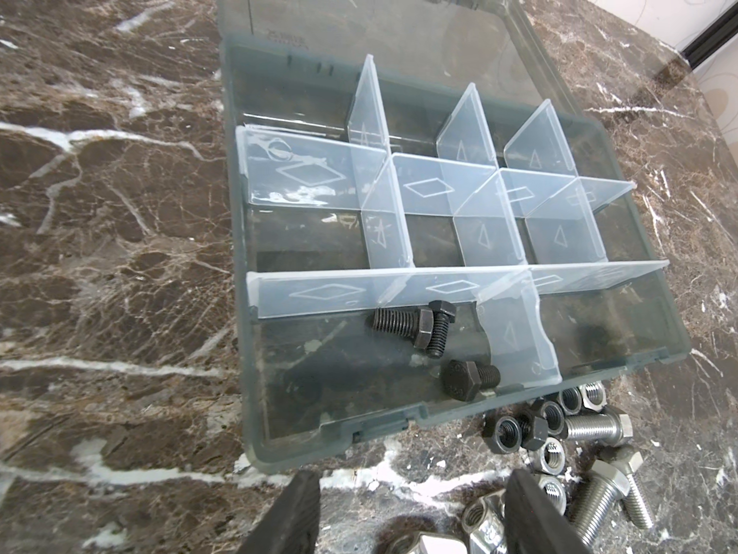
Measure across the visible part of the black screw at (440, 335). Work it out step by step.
Real size: about 3.2 cm
Edges: (439, 357), (442, 300)
Apparent size = sqrt((442 - 439)^2 + (357 - 300)^2) = 57 px
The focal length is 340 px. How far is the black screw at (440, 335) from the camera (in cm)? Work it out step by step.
Depth = focal length * real size / apparent size = 340 * 3.2 / 57 = 19.1 cm
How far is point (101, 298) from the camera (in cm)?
15.7
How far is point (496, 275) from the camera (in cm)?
18.9
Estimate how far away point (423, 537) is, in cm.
16.7
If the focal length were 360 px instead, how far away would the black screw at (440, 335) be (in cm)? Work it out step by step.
Depth = focal length * real size / apparent size = 360 * 3.2 / 57 = 20.2 cm
